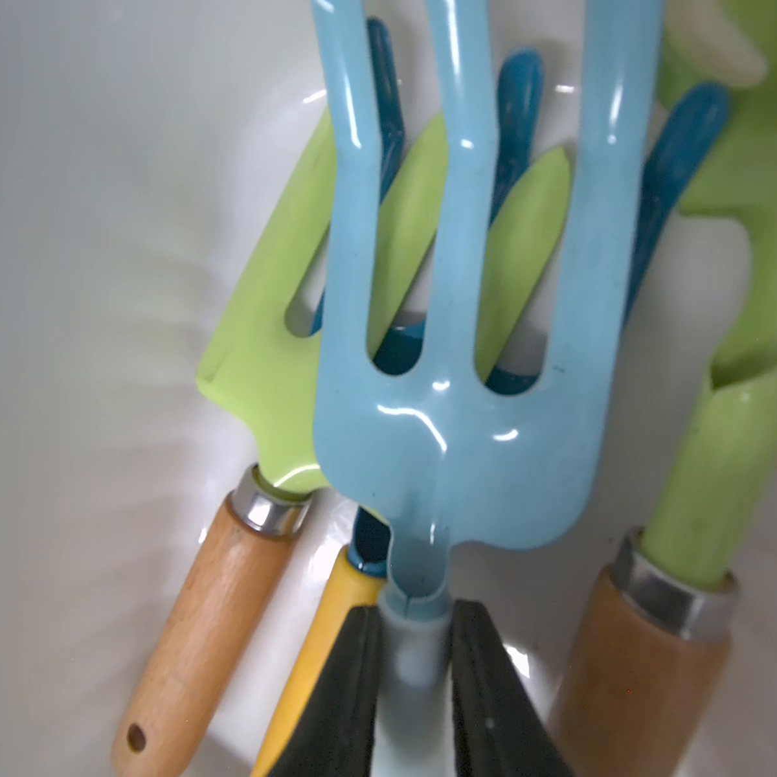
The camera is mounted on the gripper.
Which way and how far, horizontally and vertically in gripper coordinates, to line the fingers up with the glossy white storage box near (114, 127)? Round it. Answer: Aligning the claw with the glossy white storage box near (114, 127) in the tool frame takes 6 cm left and 9 cm up.
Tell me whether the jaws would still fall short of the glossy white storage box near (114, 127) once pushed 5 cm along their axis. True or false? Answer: false
